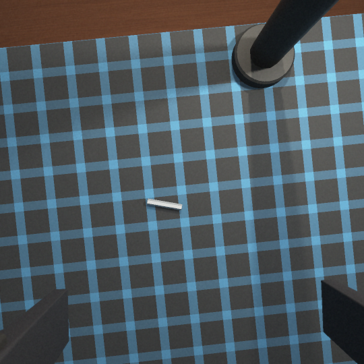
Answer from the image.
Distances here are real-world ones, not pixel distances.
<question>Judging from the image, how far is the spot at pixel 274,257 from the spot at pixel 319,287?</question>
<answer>8.4 centimetres</answer>
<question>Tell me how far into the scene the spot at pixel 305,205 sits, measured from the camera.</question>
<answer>41.1 centimetres</answer>
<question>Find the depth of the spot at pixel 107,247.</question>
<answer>39.0 centimetres</answer>
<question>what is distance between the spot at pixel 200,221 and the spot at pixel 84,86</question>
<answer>27.2 centimetres</answer>
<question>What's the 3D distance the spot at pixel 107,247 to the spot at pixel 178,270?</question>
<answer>11.6 centimetres</answer>
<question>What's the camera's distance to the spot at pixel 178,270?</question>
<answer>39.8 centimetres</answer>
